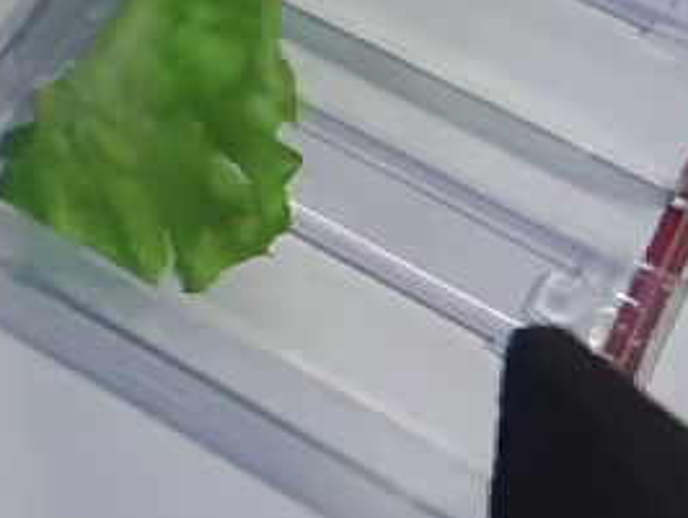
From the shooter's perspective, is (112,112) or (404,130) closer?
(112,112)

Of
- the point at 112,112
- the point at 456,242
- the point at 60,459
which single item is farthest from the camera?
the point at 456,242

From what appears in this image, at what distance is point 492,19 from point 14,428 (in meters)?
0.17

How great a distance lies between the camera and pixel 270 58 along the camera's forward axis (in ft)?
0.81

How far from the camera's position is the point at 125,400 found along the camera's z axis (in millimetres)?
311

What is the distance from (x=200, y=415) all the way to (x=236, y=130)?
0.289 feet

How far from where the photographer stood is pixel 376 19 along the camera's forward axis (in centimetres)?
35.2

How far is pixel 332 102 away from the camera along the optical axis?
0.34 m

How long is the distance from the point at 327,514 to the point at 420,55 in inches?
4.96

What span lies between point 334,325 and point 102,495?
0.07 m

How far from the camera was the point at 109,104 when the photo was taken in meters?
0.28

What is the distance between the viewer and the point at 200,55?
0.843ft

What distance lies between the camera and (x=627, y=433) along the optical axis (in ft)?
0.33

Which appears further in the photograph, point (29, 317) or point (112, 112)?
point (29, 317)

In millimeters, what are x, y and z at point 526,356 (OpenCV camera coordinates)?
(16, 8, 115)

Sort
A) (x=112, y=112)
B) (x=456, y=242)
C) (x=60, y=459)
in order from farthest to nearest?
(x=456, y=242), (x=60, y=459), (x=112, y=112)

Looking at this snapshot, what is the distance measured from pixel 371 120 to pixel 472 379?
0.07 meters

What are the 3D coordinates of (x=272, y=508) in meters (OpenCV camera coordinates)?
(-0.017, 0.059, 0.307)

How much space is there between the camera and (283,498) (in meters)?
0.31

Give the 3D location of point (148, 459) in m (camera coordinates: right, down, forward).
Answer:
(-0.047, 0.048, 0.308)

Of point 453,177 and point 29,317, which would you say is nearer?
point 29,317

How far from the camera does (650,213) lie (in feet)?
1.12

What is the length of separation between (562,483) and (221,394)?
214 mm
